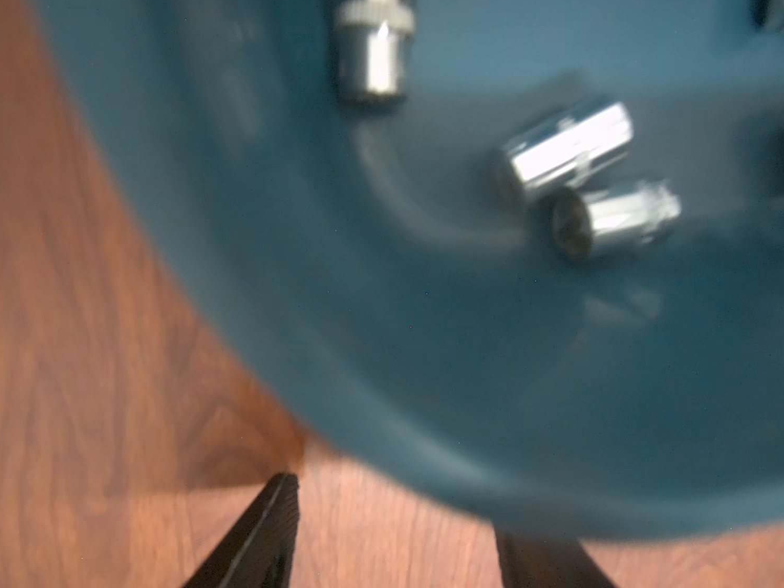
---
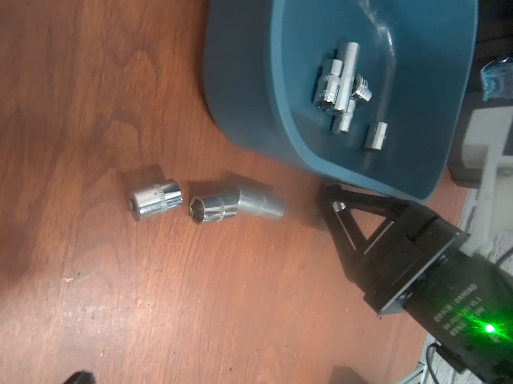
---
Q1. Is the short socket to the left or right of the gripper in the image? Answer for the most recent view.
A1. left

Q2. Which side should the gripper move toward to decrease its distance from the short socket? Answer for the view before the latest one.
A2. right

